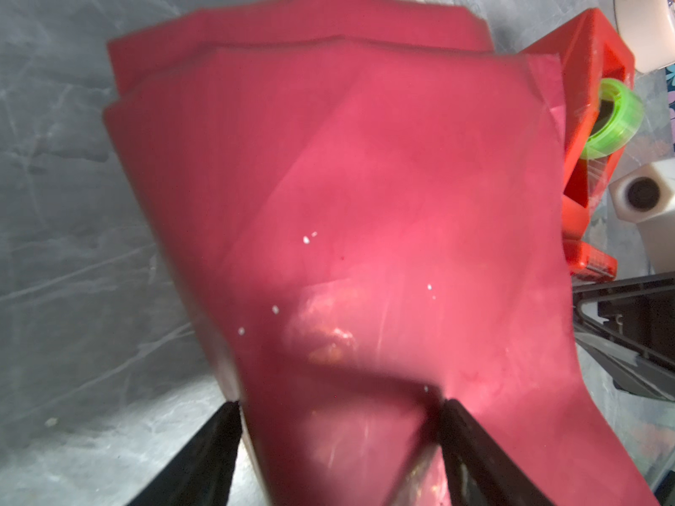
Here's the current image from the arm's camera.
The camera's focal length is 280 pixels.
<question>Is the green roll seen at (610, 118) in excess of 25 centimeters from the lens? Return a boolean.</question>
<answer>false</answer>
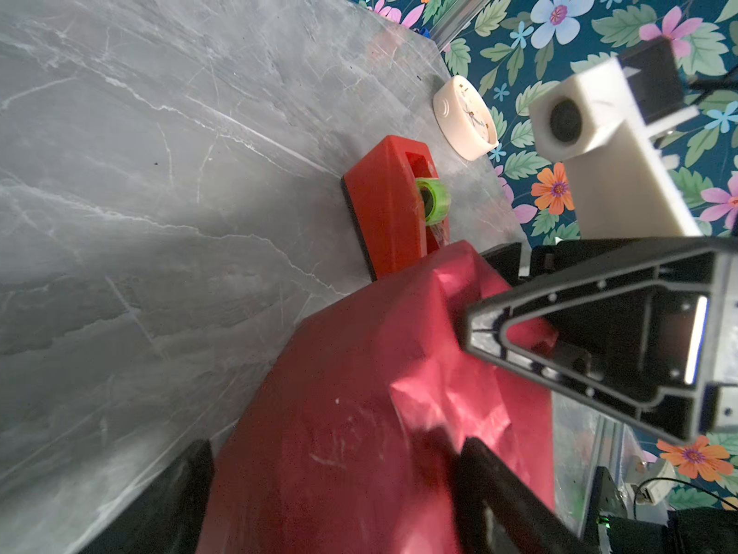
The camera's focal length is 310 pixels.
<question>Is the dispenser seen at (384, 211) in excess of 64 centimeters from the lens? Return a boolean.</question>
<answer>false</answer>
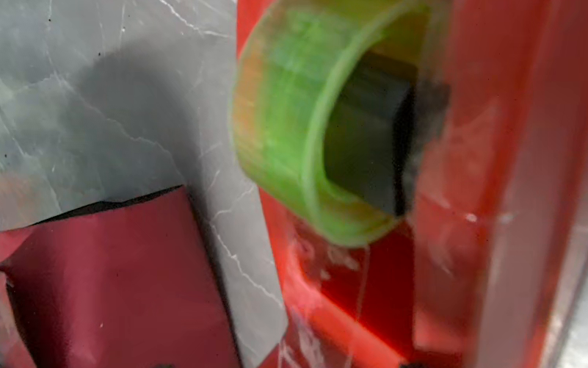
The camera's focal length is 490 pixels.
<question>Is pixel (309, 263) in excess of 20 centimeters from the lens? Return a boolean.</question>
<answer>false</answer>
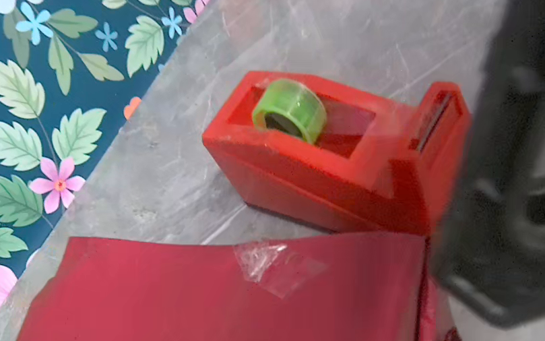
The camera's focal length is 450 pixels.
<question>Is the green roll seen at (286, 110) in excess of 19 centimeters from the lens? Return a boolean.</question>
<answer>true</answer>
